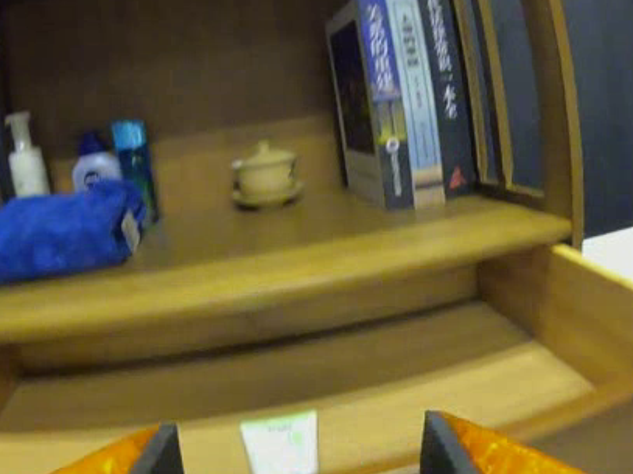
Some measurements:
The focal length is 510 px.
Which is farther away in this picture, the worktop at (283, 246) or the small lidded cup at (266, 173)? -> small lidded cup
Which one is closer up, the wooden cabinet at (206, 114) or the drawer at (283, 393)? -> drawer
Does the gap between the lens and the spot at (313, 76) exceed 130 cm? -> no
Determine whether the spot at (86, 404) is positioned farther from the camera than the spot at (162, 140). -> no
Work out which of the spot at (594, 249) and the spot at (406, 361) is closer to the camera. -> spot at (406, 361)
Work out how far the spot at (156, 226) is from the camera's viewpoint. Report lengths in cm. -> 60.7
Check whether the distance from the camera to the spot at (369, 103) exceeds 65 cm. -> no
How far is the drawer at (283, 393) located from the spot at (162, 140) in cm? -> 43.6
